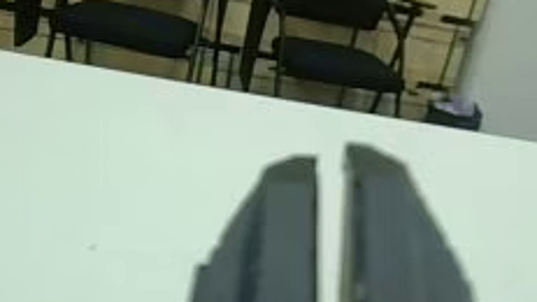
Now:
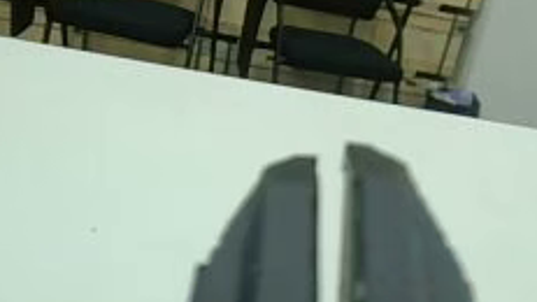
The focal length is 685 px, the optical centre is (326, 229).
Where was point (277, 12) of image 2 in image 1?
[279, 23]
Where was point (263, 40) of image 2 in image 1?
[265, 51]
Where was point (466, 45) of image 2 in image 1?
[467, 55]
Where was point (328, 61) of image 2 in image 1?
[330, 72]
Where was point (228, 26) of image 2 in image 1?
[231, 37]
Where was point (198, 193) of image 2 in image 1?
[195, 208]
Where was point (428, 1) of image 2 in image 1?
[430, 12]
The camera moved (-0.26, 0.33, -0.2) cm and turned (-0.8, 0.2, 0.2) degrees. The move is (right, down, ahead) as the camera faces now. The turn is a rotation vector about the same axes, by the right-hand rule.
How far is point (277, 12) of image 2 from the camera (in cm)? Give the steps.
Match in image 1: (279, 23)
Lens distortion: small
Corrected for the turn = (279, 23) rotated by (0.8, -0.2, -0.2) degrees = (276, 13)
Shift in x = 276 - 277 = -1 px, too small to triangulate
Depth by eye: about 263.2 cm
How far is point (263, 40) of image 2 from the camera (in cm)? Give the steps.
Match in image 1: (265, 51)
Lens distortion: small
Corrected for the turn = (265, 51) rotated by (0.8, -0.2, -0.2) degrees = (262, 41)
Shift in x = 262 - 263 = -1 px, too small to triangulate
Depth by eye: about 272.7 cm
